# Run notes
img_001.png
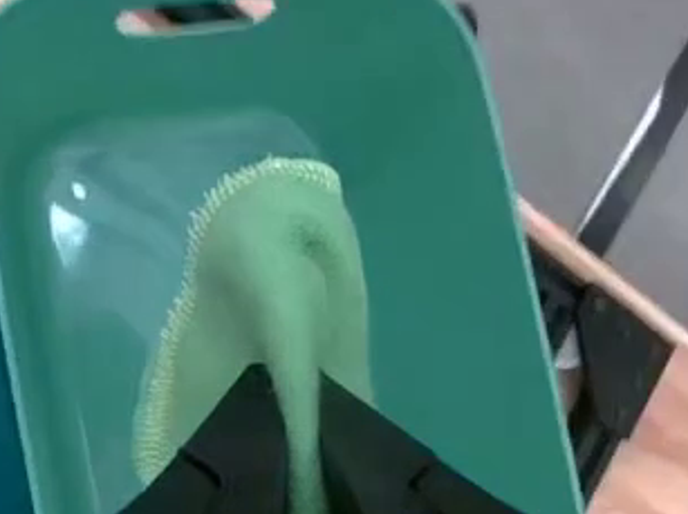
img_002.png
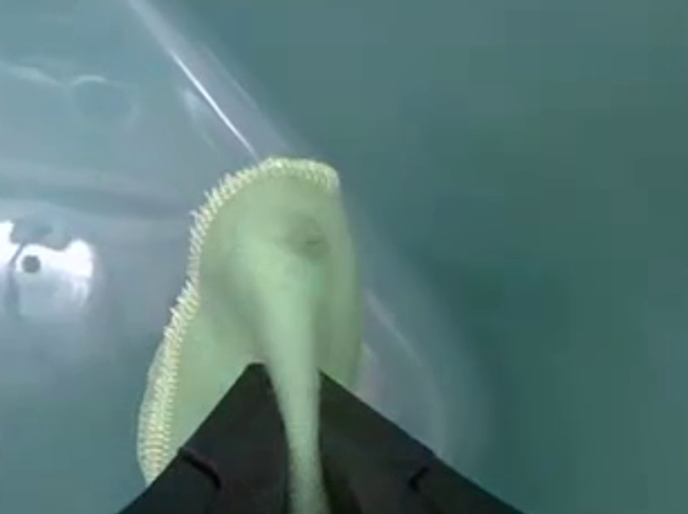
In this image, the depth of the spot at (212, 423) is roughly 8 centimeters.
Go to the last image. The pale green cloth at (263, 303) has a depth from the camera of 10 centimeters.
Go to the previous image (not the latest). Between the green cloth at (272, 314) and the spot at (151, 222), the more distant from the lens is the spot at (151, 222).
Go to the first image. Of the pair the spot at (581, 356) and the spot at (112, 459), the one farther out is the spot at (581, 356).
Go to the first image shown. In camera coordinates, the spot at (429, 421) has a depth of 33 centimeters.
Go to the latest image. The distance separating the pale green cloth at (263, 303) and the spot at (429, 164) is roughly 7 centimeters.
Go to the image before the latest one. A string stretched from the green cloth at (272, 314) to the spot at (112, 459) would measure 25 centimeters.
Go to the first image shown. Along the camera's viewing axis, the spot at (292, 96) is 35 centimeters out.
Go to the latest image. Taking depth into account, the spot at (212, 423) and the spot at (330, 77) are 11 centimeters apart.
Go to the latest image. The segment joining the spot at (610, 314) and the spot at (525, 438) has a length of 5 centimeters.
